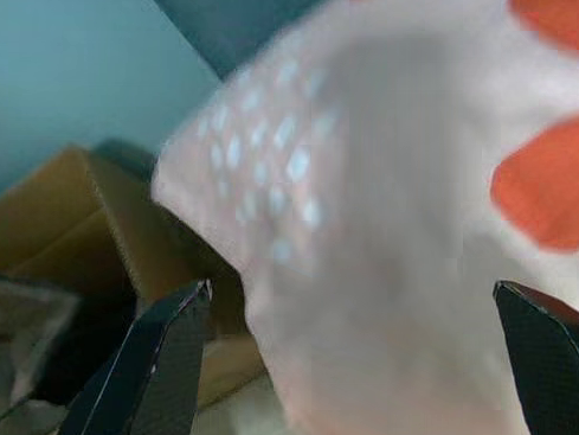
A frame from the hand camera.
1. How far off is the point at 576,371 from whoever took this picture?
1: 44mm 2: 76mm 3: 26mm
2
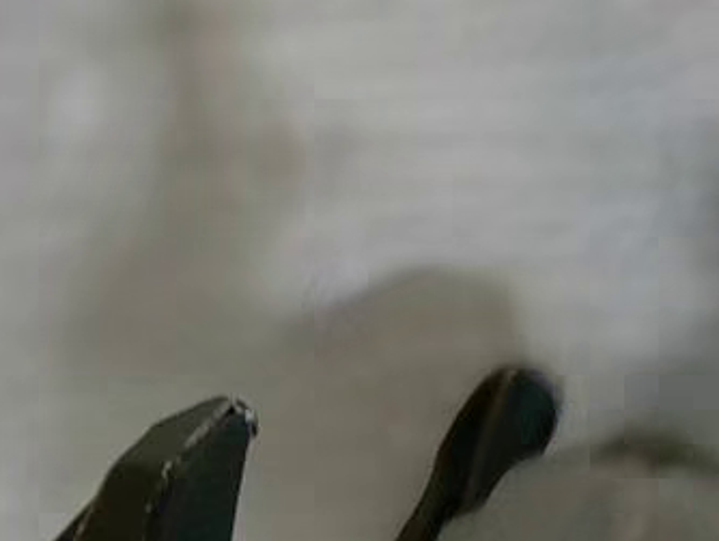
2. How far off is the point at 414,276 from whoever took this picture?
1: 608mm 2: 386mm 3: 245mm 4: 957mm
1
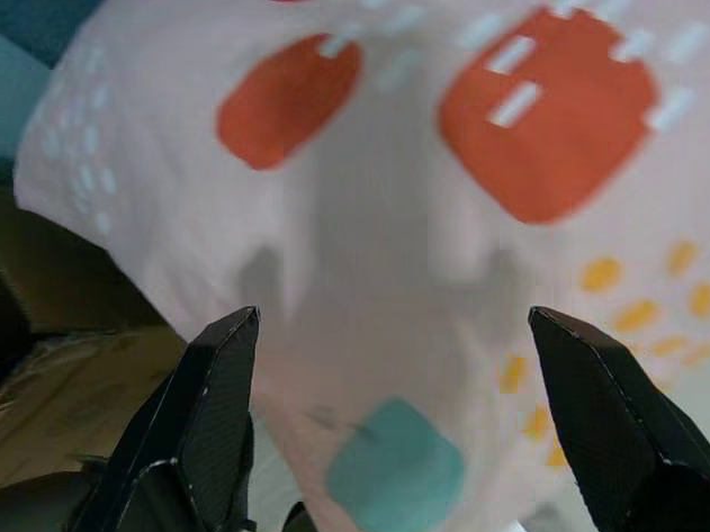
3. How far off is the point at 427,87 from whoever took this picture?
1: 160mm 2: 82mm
1
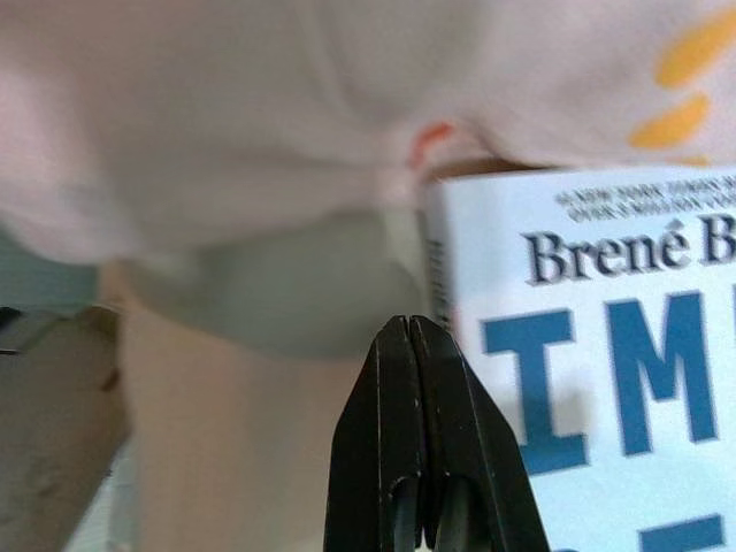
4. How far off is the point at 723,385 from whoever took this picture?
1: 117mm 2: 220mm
1
